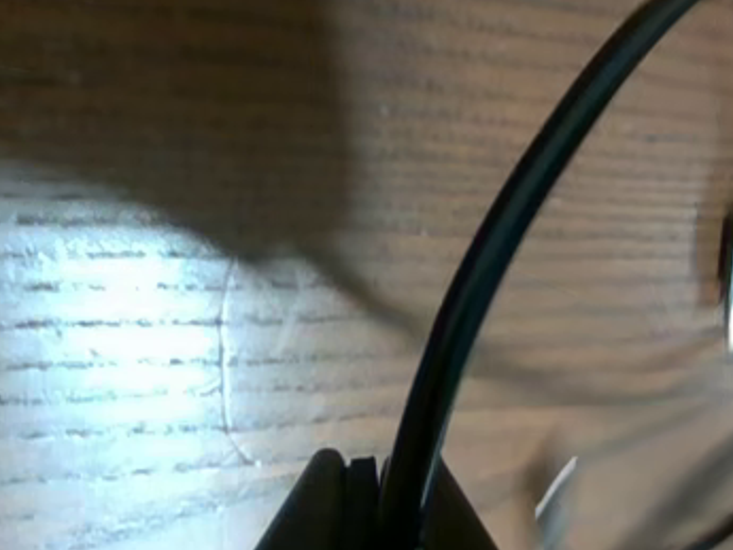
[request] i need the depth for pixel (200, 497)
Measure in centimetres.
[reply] About 13.4 centimetres.
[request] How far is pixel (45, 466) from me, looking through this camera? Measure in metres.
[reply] About 0.115 metres.
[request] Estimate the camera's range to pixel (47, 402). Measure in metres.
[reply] About 0.107 metres.
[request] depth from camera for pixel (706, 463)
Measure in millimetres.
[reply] About 212 millimetres.
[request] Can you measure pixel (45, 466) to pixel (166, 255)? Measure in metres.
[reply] About 0.044 metres.
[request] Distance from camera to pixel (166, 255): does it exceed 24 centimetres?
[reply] No.
